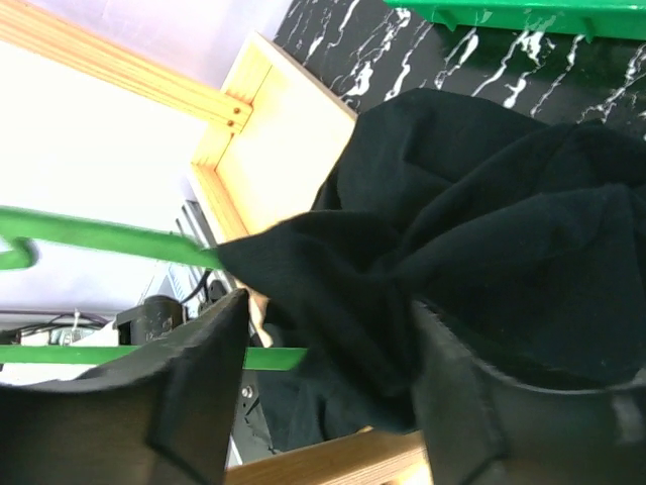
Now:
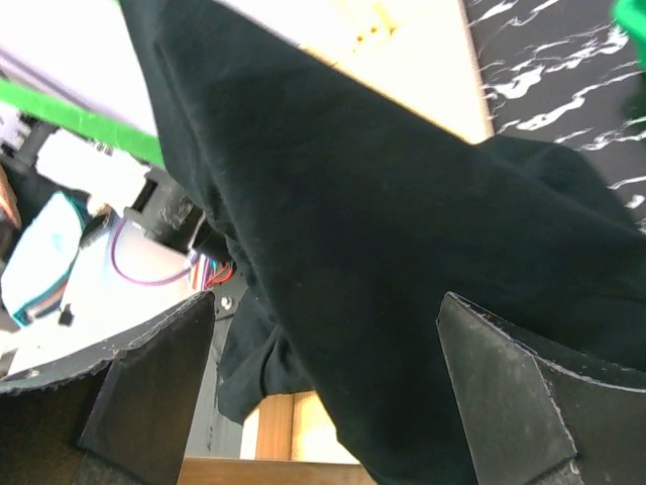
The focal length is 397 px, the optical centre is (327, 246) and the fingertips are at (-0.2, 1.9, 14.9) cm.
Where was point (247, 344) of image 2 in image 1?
[284, 408]
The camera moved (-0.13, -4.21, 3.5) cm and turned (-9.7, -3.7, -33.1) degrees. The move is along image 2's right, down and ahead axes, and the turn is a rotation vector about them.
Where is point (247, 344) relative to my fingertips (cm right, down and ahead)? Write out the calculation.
Match in image 1: (284, 408)
Lens distortion: small
Corrected for the turn = (284, 408) rotated by (9.7, 3.7, 33.1) degrees = (251, 297)
Parallax in y = 297 − 344 = -47 px
Pixels from centre = 297 − 246 = 51 px
Depth = (focal length × move down − pixels from centre × move ahead) ÷ parallax = (397 × (-4.21) − 51 × 3.5) ÷ (-47) = (-1671.37 − 178.5) ÷ (-47) = -1849.87 ÷ (-47) = 39.4 cm
Right of the camera = (x − centre x) × depth ÷ focal length = (247 − 327) × 39.4 ÷ 397 = -7.9 cm
Down from the camera = (y − centre y) × depth ÷ focal length = (344 − 246) × 39.4 ÷ 397 = 9.7 cm
From the fingertips = (right, down, depth) − fingertips = (-7.9, 9.7, 39.4) − (-0.2, 1.9, 14.9) = (-7.7, 7.8, 24.5) cm
Would closing now pinch that exact spot? no
